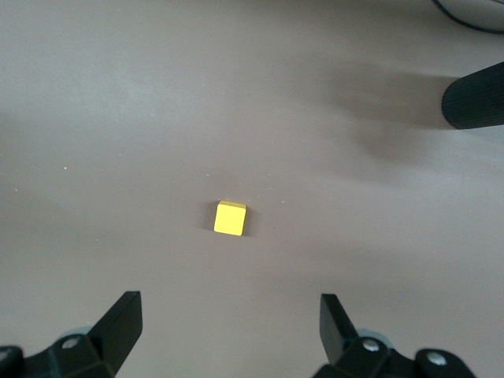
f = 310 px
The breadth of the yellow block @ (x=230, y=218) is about 50 mm.
